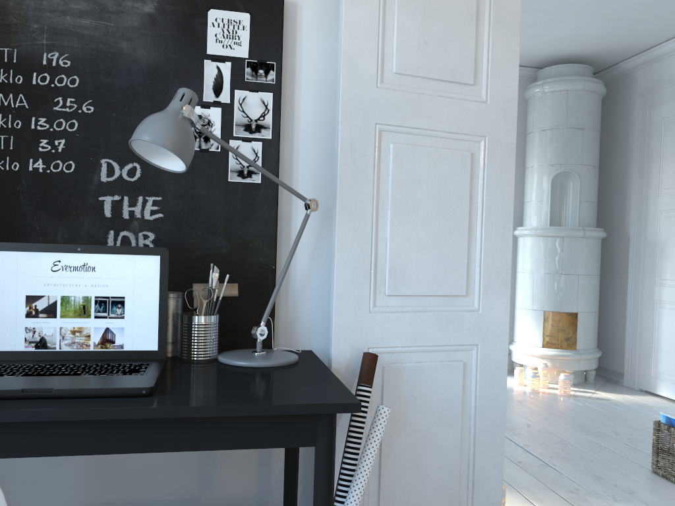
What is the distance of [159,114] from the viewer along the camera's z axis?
1.38 metres

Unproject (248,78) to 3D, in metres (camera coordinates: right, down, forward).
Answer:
(-0.29, -0.59, 1.87)

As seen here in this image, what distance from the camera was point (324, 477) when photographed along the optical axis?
4.14 feet

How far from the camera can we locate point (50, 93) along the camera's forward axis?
1755mm

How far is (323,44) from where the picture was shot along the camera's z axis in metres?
1.98

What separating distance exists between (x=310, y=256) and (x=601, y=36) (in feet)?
12.3

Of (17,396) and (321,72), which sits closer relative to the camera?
(17,396)

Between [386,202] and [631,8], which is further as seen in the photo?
[631,8]

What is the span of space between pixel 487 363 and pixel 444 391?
0.19 metres

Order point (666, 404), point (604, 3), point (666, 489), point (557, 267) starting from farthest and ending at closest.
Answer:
point (557, 267) > point (666, 404) > point (604, 3) > point (666, 489)

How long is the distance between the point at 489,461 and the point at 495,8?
61.9 inches

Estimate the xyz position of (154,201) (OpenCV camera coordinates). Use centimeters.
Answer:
(-57, -20, 182)

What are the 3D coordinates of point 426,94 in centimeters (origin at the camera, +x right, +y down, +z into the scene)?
(29, -56, 192)

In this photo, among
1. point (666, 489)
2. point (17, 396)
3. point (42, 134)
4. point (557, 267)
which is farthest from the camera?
point (557, 267)

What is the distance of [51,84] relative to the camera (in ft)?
5.76

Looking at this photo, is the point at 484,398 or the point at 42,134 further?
the point at 484,398

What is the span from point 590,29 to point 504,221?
3165mm

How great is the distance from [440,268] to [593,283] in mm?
3505

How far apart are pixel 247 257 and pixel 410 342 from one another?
604mm

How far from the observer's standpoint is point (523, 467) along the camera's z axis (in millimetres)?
2997

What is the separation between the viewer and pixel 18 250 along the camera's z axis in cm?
145

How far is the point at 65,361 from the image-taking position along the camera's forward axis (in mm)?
1460

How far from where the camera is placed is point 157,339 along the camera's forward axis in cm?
152
